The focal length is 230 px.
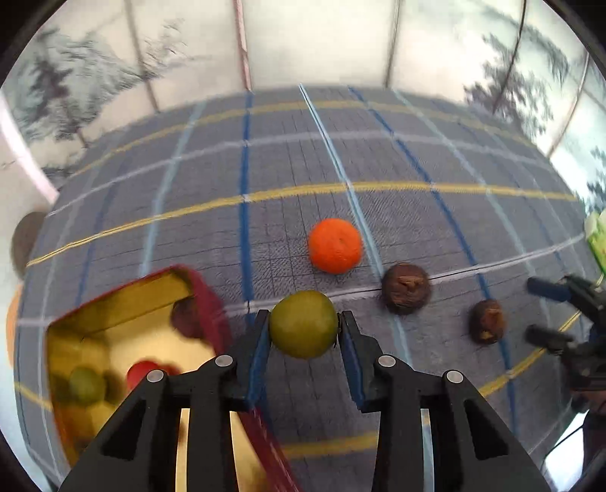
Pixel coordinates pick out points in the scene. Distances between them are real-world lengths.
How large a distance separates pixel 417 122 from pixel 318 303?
0.376 metres

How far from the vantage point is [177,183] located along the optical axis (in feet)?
0.778

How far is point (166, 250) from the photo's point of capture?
0.628ft

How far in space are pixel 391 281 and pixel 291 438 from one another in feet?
0.426

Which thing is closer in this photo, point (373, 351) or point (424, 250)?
point (373, 351)

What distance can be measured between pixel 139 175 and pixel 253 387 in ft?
1.063

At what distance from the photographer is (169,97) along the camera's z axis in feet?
2.200

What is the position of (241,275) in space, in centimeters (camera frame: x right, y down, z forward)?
(-4.9, 1.5, 17.9)

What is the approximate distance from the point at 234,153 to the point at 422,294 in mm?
256

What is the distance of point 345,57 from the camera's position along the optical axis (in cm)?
55.4

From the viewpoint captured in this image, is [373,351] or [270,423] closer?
[373,351]

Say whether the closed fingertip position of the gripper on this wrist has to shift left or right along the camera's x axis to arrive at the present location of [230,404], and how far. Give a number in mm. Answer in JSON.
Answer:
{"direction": "left", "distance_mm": 24}

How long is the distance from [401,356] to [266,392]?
9.8 centimetres

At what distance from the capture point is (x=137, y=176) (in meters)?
0.253

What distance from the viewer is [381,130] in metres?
0.292

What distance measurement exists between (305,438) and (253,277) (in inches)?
4.94

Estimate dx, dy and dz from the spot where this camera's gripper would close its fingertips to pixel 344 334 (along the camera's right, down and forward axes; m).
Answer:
(0.019, 0.001, -0.030)

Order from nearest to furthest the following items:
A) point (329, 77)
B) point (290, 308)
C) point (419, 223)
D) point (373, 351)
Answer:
point (373, 351)
point (290, 308)
point (419, 223)
point (329, 77)

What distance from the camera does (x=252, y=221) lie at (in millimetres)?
205

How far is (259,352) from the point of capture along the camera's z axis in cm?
8.8

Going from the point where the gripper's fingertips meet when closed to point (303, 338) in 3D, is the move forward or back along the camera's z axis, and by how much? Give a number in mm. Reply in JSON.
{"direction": "back", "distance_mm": 29}

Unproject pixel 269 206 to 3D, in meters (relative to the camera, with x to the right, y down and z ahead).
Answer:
(-0.033, -0.046, 0.214)

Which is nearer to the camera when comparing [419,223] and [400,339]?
[400,339]

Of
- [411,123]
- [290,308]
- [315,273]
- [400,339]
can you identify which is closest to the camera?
[290,308]

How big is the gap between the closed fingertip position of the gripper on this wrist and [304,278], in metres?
0.051

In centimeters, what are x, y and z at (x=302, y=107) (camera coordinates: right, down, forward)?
(-0.2, -24.5, 32.7)

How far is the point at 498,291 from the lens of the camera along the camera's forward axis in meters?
0.166
